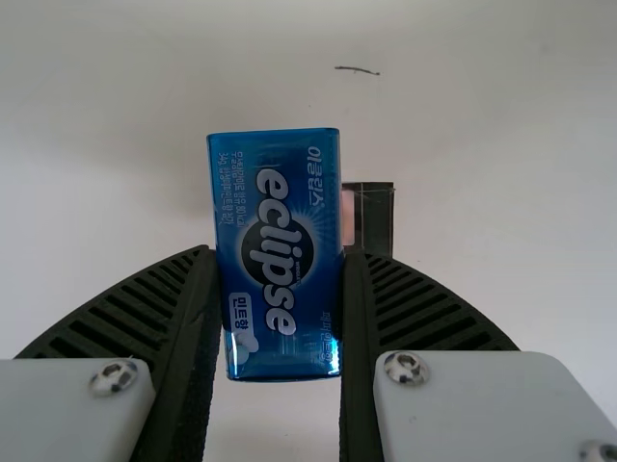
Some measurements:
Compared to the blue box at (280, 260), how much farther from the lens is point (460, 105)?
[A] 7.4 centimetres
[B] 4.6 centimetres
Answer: A
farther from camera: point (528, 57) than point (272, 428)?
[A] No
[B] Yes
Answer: A
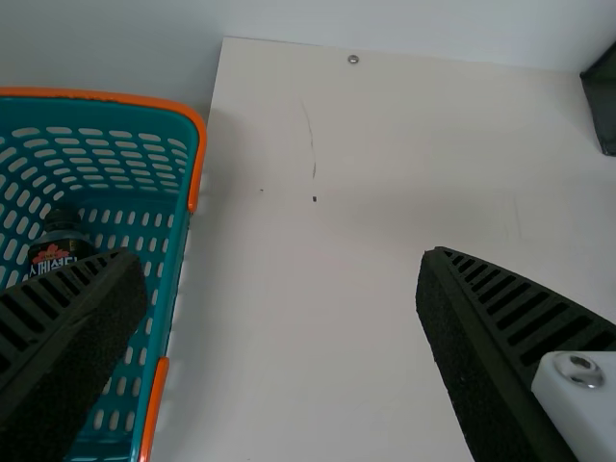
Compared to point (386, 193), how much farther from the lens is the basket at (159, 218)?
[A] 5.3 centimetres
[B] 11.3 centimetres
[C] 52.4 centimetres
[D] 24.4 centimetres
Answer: B
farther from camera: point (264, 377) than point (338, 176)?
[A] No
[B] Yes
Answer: A
